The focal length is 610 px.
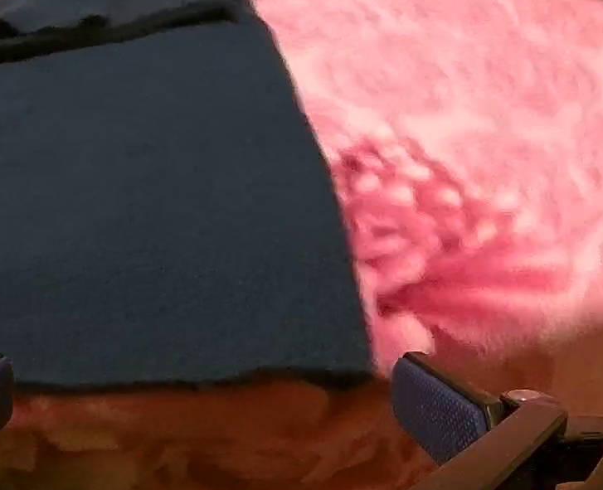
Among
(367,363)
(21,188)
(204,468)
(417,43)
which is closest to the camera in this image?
(367,363)

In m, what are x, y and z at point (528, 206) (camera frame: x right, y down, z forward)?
(0.131, -0.020, 0.339)

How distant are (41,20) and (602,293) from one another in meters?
0.496

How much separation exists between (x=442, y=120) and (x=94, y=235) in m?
0.240

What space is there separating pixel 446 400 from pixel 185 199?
0.760 feet

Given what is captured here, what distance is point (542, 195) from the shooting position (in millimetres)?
346

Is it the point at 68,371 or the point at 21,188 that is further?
the point at 21,188

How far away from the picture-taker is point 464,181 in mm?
358

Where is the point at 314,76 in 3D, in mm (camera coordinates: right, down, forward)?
(12, -126, 458)

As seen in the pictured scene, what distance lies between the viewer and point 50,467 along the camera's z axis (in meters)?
0.262

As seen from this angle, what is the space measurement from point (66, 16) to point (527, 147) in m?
0.405

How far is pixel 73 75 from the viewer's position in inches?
17.69

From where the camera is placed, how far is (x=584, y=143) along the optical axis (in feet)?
1.258

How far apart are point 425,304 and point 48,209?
0.664 ft

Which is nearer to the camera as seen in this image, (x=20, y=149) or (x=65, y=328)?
(x=65, y=328)

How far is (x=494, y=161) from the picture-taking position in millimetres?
371

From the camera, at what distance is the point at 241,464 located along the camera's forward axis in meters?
0.280

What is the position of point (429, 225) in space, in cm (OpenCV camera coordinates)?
(6.9, -1.0, 33.0)

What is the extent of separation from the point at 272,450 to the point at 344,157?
0.183 metres

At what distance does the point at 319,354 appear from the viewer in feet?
0.786

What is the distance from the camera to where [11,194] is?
1.083 feet

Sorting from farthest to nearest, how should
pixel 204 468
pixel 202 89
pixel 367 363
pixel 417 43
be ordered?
pixel 417 43 → pixel 202 89 → pixel 204 468 → pixel 367 363

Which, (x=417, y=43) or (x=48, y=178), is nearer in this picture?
(x=48, y=178)
